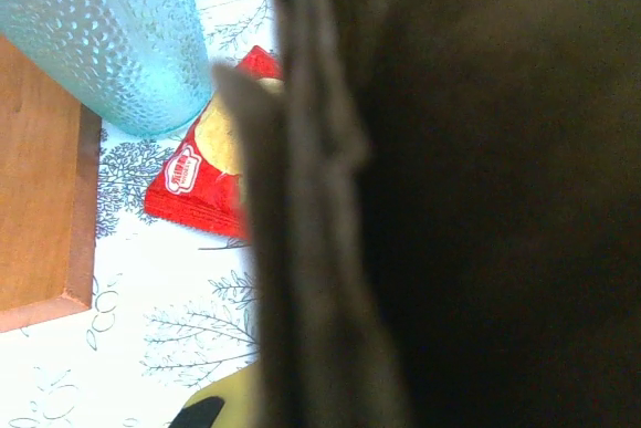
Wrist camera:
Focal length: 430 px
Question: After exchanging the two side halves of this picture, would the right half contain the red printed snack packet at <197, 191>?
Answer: Yes.

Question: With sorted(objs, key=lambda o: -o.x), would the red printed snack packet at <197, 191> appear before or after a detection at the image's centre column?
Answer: After.

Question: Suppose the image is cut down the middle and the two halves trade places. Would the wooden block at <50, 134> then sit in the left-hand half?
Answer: No.

